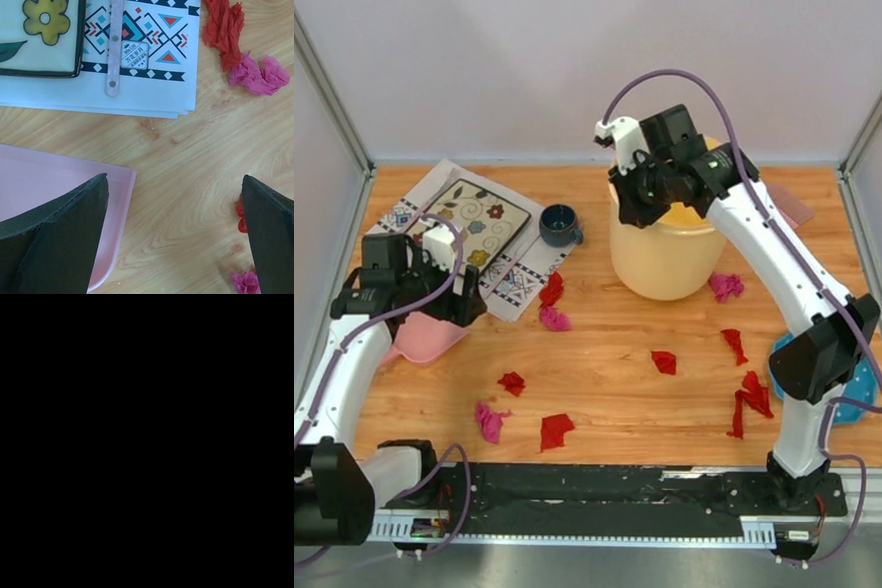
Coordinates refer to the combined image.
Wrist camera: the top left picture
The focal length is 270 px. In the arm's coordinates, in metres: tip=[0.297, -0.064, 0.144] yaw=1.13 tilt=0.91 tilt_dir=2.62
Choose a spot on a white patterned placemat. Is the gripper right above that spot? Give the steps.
White patterned placemat: pixel (145, 92)
Going straight down, the gripper lands at: (161, 166)
Offset right in the image ≈ -0.017 m
Offset up in the image ≈ 0.078 m
Image right, in the arm's axes = (cos(yaw), sin(yaw)) = (cos(1.13), sin(1.13)) = (0.427, 0.904)
Image up, in the arm's axes = (-sin(yaw), cos(yaw)) = (-0.904, 0.427)
Move = offset right × image right + offset up × image up = -0.017 × (0.427, 0.904) + 0.078 × (-0.904, 0.427) = (-0.078, 0.018) m
New position = tip + move = (0.297, -0.064) + (-0.078, 0.018) = (0.219, -0.046) m
Distance to move = √((-0.078)² + 0.018²) = 0.080 m
Lined up (within 0.02 m)? 0.080 ≥ 0.02, so no
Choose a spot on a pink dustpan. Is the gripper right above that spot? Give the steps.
Pink dustpan: pixel (29, 184)
Going straight down, the gripper lands at: (161, 166)
Offset right in the image ≈ -0.132 m
Offset up in the image ≈ -0.018 m
Image right, in the arm's axes = (cos(yaw), sin(yaw)) = (cos(1.13), sin(1.13)) = (0.427, 0.904)
Image up, in the arm's axes = (-sin(yaw), cos(yaw)) = (-0.904, 0.427)
Move = offset right × image right + offset up × image up = -0.132 × (0.427, 0.904) + (-0.018) × (-0.904, 0.427) = (-0.040, -0.127) m
New position = tip + move = (0.297, -0.064) + (-0.040, -0.127) = (0.257, -0.191) m
Distance to move = √((-0.040)² + (-0.127)²) = 0.133 m
Lined up (within 0.02 m)? 0.133 ≥ 0.02, so no
